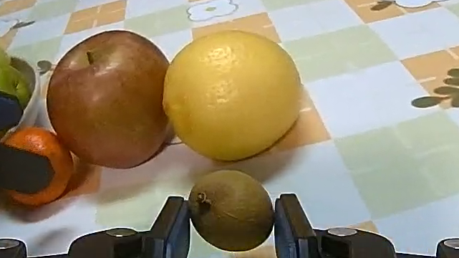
**Would a student be correct in claiming the camera is closer to the small brown kiwi-like fruit near (230, 208) than to the lemon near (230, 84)?
Options: no | yes**
yes

**Tearing strips off a print of this image starting at its bottom, which of the small brown kiwi-like fruit near (230, 208) or the lemon is torn away first?
Options: the lemon | the small brown kiwi-like fruit**
the small brown kiwi-like fruit

**Suppose someone stood far beyond both objects, looking straight back toward the camera. Which would be farther from them, the small brown kiwi-like fruit near (230, 208) or the lemon?
Options: the lemon | the small brown kiwi-like fruit**
the small brown kiwi-like fruit

